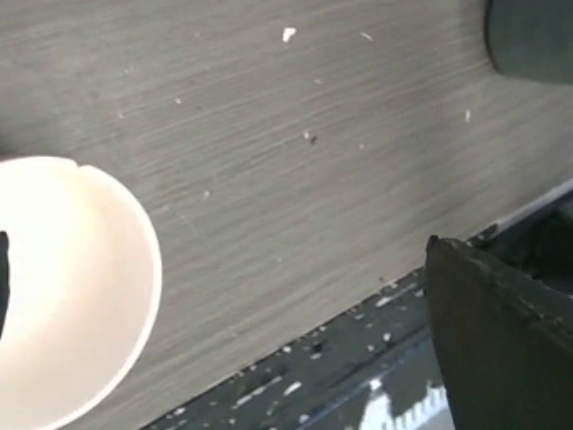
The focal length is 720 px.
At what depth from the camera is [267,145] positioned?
42.1 cm

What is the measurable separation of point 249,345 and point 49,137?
185 mm

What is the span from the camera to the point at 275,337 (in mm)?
459

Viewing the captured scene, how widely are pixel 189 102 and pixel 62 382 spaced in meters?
0.16

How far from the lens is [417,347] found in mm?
552

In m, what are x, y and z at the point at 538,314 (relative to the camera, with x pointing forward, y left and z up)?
(0.102, -0.034, -0.013)

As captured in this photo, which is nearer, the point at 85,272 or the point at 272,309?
the point at 85,272

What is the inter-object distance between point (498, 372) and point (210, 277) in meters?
0.31

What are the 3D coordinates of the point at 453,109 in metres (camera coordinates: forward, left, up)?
(0.525, -0.119, 0.077)

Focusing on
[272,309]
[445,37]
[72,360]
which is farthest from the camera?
[445,37]

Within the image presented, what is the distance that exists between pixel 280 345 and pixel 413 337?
0.425 feet

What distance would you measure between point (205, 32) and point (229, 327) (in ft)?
0.57

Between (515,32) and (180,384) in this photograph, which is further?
(515,32)

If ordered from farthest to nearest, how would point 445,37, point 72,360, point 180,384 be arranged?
1. point 445,37
2. point 180,384
3. point 72,360

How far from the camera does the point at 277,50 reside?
0.41 metres

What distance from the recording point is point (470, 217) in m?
0.57

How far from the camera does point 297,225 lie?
0.45 meters

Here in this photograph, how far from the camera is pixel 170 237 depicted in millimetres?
391

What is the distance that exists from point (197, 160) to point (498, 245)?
297 mm

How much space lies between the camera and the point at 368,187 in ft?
1.59

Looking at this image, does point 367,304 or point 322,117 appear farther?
point 367,304

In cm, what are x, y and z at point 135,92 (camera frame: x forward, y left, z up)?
(35.7, 7.7, 6.2)

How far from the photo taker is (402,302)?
533 mm
